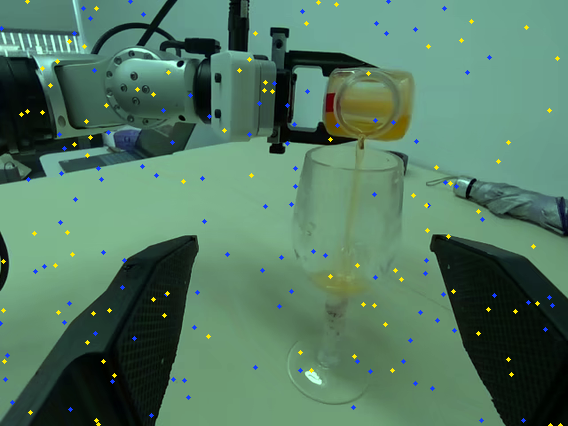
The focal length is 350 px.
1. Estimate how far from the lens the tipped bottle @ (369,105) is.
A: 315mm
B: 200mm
B: 200mm
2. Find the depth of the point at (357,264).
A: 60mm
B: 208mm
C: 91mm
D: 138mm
B: 208mm
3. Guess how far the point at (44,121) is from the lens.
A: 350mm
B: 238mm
B: 238mm
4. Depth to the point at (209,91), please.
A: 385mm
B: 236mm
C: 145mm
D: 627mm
B: 236mm
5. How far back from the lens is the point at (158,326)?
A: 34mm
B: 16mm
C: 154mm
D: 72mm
D: 72mm
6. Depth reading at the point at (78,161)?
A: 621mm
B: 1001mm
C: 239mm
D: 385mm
B: 1001mm
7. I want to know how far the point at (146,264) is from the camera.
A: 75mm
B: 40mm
A: 75mm
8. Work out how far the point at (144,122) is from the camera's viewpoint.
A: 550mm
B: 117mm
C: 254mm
C: 254mm
